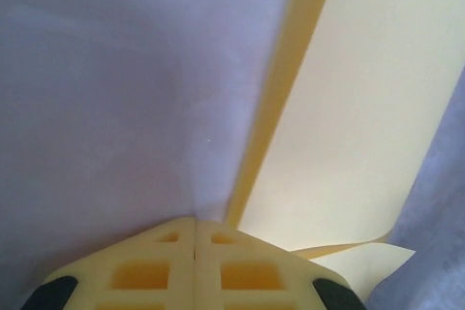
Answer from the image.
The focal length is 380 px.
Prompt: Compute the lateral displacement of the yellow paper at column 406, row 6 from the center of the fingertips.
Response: right by 6.4 cm

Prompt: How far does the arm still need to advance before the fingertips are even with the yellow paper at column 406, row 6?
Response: about 4.8 cm

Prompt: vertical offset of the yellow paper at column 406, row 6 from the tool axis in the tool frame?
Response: up by 4.7 cm

